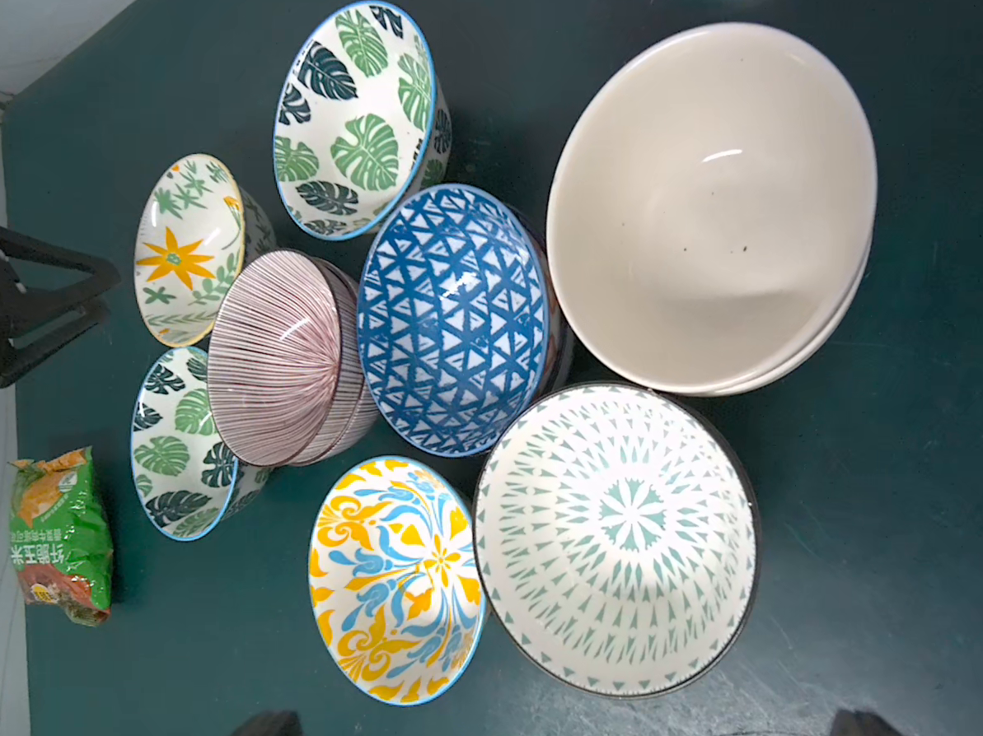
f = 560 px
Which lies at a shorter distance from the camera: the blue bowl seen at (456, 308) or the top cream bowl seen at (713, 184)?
That's the top cream bowl.
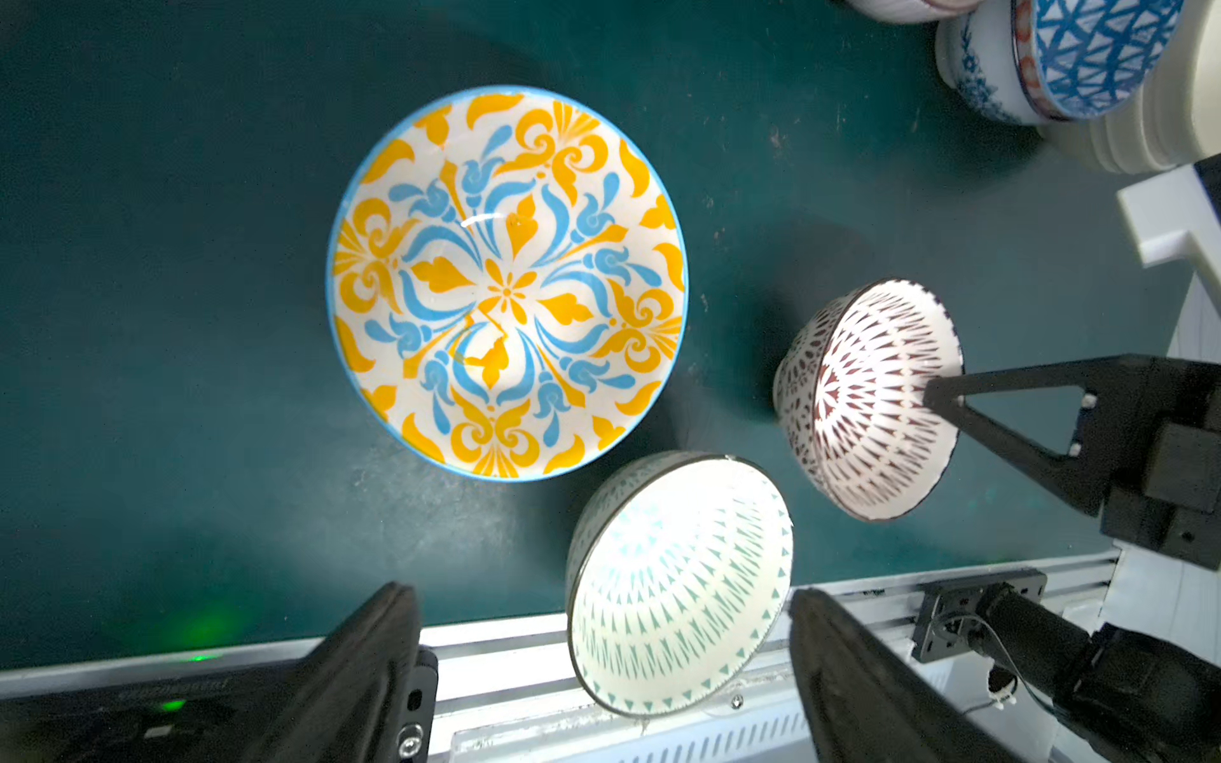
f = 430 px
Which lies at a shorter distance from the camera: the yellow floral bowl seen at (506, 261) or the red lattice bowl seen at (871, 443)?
That's the yellow floral bowl.
